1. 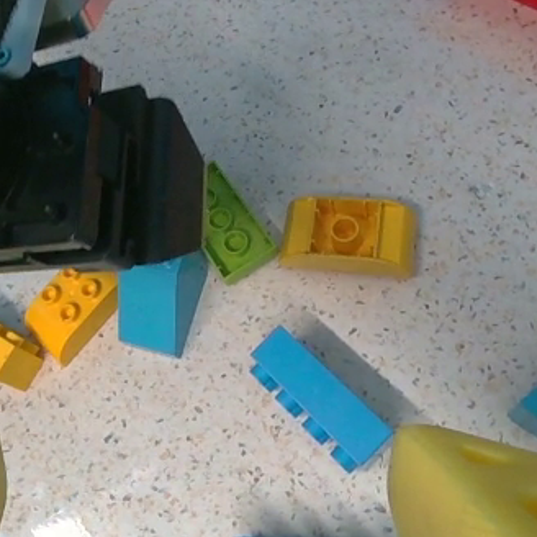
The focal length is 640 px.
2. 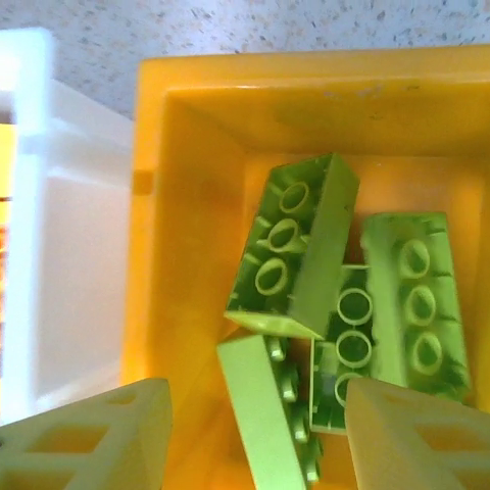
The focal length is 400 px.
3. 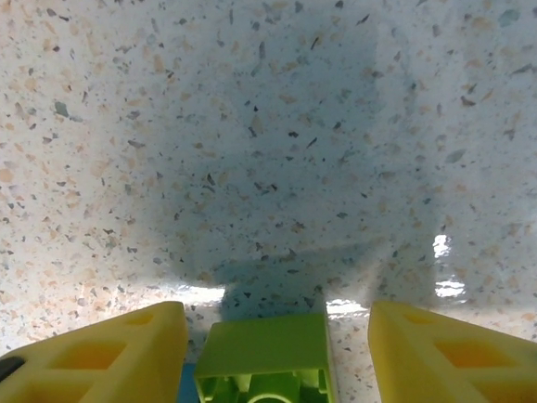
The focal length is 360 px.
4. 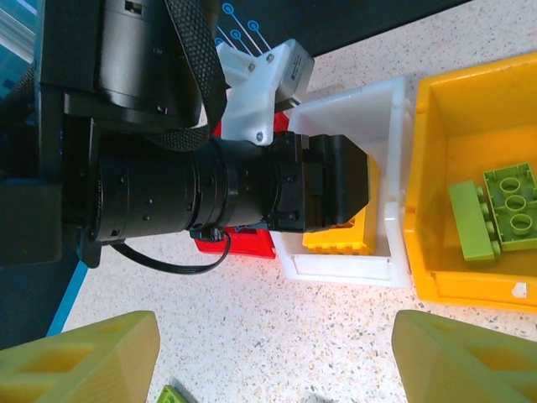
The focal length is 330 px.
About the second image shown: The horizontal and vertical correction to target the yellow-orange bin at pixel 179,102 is 22 mm to the left and 60 mm up.
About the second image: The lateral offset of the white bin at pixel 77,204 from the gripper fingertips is 61 mm to the left.
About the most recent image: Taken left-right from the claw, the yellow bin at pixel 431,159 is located 130 mm to the right.
